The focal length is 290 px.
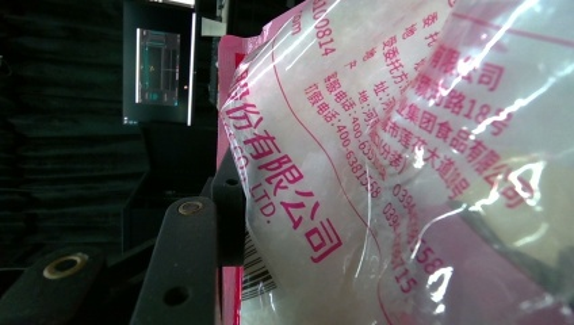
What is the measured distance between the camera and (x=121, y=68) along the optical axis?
1.558m

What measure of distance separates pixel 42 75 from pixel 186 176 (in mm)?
877

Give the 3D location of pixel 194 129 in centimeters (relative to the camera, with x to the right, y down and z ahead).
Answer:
(-45.3, -16.3, 143.5)

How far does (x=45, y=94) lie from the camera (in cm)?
150.2

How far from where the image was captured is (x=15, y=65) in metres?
1.462

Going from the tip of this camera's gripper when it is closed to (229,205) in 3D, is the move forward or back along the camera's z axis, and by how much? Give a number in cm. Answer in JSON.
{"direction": "back", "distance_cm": 3.2}

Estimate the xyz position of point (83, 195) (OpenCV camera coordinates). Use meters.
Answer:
(-1.124, 0.181, 1.608)

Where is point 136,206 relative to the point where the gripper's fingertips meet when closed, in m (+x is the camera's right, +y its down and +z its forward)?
(-0.695, 0.191, 1.216)

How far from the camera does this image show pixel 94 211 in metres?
1.632

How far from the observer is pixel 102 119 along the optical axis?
1.580 m

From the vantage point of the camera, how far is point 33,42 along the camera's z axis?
1.463 metres

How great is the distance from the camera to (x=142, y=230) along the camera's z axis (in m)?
1.341

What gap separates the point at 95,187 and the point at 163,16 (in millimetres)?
984

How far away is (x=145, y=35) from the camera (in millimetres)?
1362

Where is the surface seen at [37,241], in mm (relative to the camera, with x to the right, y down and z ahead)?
(-1360, 430, 1587)

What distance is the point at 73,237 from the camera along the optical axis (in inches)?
63.98

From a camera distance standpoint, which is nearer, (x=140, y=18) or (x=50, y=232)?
(x=140, y=18)

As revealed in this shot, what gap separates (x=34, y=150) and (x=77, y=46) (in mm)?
591

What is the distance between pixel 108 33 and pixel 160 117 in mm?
552

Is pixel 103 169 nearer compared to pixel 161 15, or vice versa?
pixel 161 15

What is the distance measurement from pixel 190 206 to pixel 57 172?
1.922m

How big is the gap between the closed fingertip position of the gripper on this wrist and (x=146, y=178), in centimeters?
163.4

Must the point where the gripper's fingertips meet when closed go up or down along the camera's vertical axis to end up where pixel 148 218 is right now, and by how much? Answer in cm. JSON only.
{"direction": "down", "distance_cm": 24.7}

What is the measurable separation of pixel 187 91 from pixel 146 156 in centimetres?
48.3

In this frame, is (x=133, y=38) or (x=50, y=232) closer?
(x=133, y=38)
